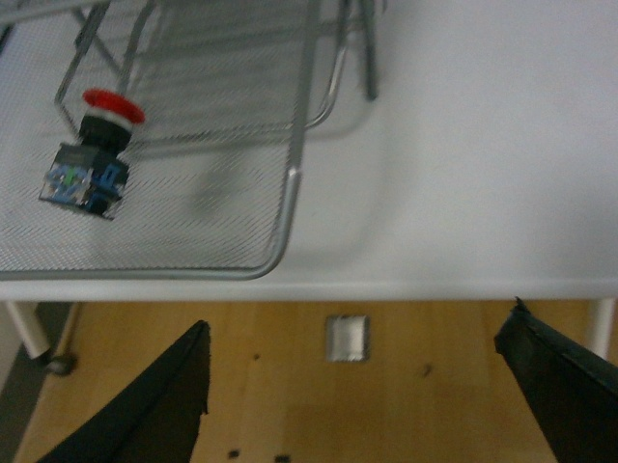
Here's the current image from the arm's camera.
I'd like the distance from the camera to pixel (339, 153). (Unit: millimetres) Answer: 327 mm
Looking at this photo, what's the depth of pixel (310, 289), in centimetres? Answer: 28.3 cm
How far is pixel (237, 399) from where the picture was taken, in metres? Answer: 1.059 m
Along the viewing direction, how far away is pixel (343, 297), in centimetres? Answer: 27.8 cm
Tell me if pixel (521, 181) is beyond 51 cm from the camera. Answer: no
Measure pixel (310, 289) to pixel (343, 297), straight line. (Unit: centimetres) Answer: 2.5 cm
